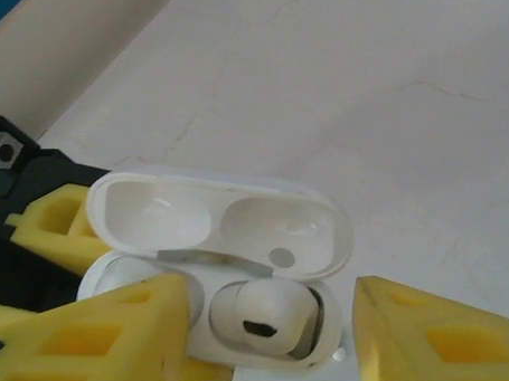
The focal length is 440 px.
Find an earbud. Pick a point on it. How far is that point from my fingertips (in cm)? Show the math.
Where the fingertips would meet: pixel (270, 295), depth: about 9.4 cm
Earbud: pixel (270, 314), depth: about 8.6 cm
Ahead = object depth - fingertip depth = 8.6 - 9.4 = -0.8 cm
Right of the fingertips: about 0.0 cm
Down from the fingertips: about 0.1 cm
Straight-line distance = sqrt(ahead^2 + right^2 + down^2) = sqrt((-0.8)^2 + 0.0^2 + 0.1^2) = 0.8 cm
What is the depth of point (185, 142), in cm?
55.1
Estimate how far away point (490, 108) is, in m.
0.445
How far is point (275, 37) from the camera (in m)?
0.579
